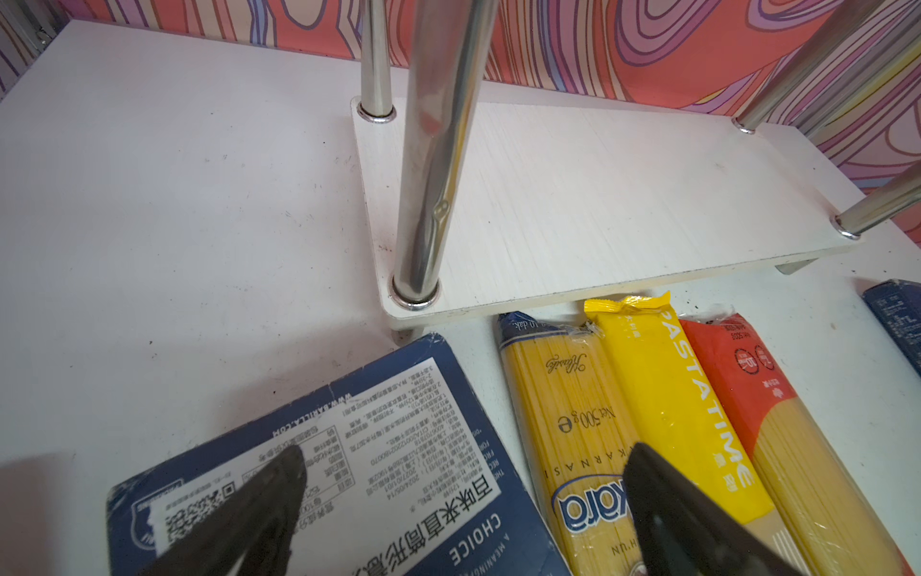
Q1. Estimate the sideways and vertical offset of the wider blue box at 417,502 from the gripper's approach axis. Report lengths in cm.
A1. Move the gripper 1.9 cm left and 4.9 cm down.

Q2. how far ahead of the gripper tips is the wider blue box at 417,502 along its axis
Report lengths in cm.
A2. Estimated 1.9 cm.

